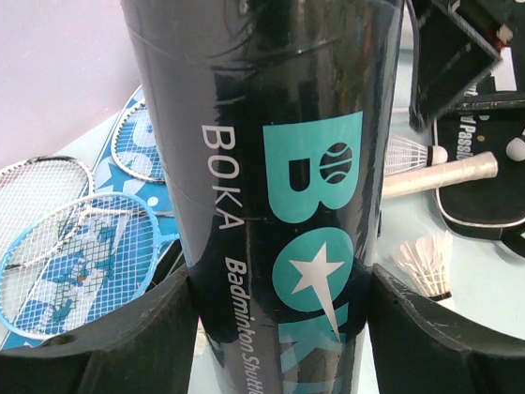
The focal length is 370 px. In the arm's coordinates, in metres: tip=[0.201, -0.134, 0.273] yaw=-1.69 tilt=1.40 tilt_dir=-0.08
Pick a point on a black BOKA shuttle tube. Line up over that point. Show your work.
Black BOKA shuttle tube: pixel (267, 93)
Where the gripper would land: (286, 271)
Offset right in the image ≈ 0.017 m, after correcting for the viewing angle (in raw pixels, the point is left of the landing spot)
Offset up in the image ≈ 0.003 m
Image right, in the arm's axes = (cos(yaw), sin(yaw)) = (cos(-1.69), sin(-1.69)) = (-0.119, -0.993)
Image up, in the arm's axes = (-sin(yaw), cos(yaw)) = (0.993, -0.119)
Move = offset right × image right + offset up × image up = 0.017 × (-0.119, -0.993) + 0.003 × (0.993, -0.119) = (0.001, -0.017) m
Target = tip + move = (0.201, -0.134) + (0.001, -0.017) = (0.202, -0.151) m
Distance to move = √(0.001² + (-0.017)²) = 0.017 m
Lined up already (within 0.02 m)? 0.017 < 0.02, so yes
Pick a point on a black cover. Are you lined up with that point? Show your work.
Black cover: pixel (497, 208)
Where the gripper would land: (286, 271)
Offset right in the image ≈ 0.181 m
Offset up in the image ≈ 0.156 m
Image right, in the arm's axes = (cos(yaw), sin(yaw)) = (cos(-1.69), sin(-1.69)) = (-0.119, -0.993)
Image up, in the arm's axes = (-sin(yaw), cos(yaw)) = (0.993, -0.119)
Move = offset right × image right + offset up × image up = 0.181 × (-0.119, -0.993) + 0.156 × (0.993, -0.119) = (0.133, -0.198) m
Target = tip + move = (0.201, -0.134) + (0.133, -0.198) = (0.334, -0.332) m
Distance to move = √(0.133² + (-0.198)²) = 0.239 m
Lined up (within 0.02 m)? 0.239 ≥ 0.02, so no
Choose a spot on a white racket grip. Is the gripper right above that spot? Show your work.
White racket grip: pixel (480, 166)
Where the gripper would land: (286, 271)
Offset right in the image ≈ 0.172 m
Offset up in the image ≈ 0.204 m
Image right, in the arm's axes = (cos(yaw), sin(yaw)) = (cos(-1.69), sin(-1.69)) = (-0.119, -0.993)
Image up, in the arm's axes = (-sin(yaw), cos(yaw)) = (0.993, -0.119)
Move = offset right × image right + offset up × image up = 0.172 × (-0.119, -0.993) + 0.204 × (0.993, -0.119) = (0.182, -0.195) m
Target = tip + move = (0.201, -0.134) + (0.182, -0.195) = (0.383, -0.329) m
Distance to move = √(0.182² + (-0.195)²) = 0.267 m
Lined up (within 0.02 m)? 0.267 ≥ 0.02, so no
